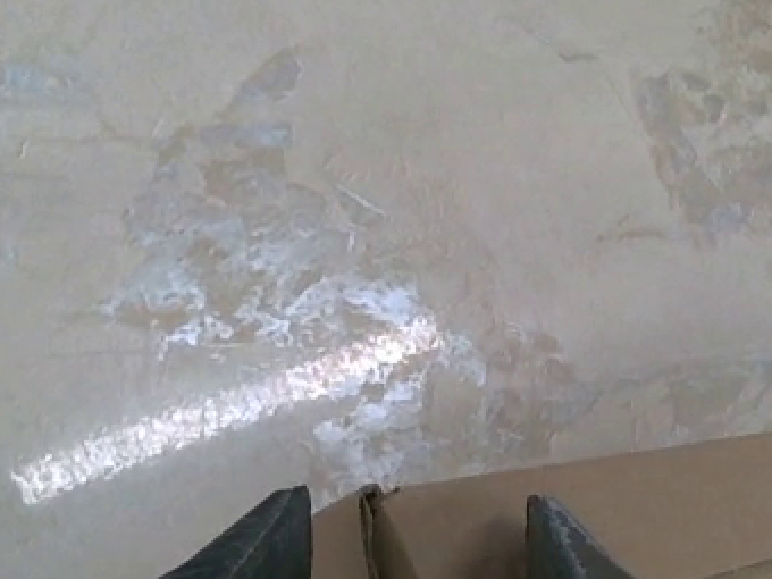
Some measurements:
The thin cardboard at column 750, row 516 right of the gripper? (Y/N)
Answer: Y
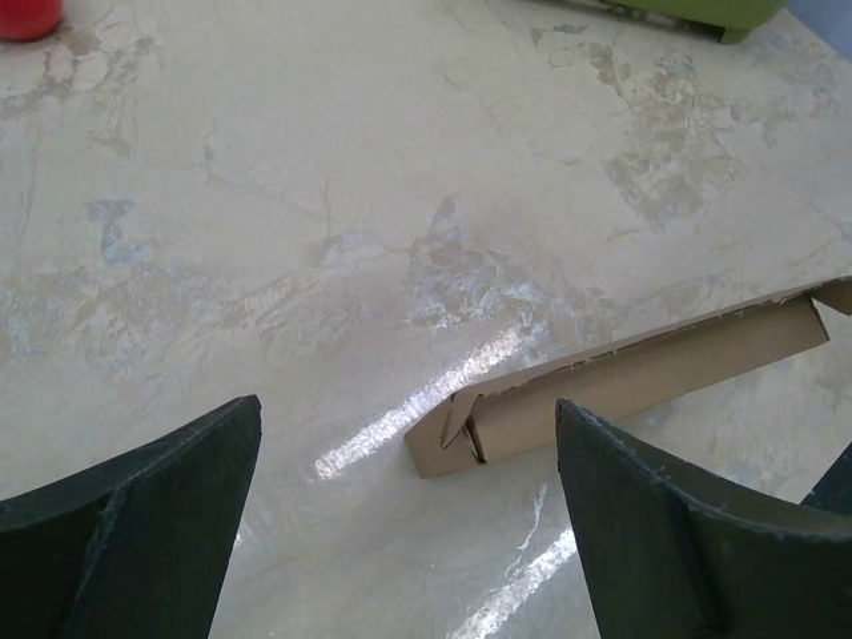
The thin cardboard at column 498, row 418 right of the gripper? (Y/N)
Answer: Y
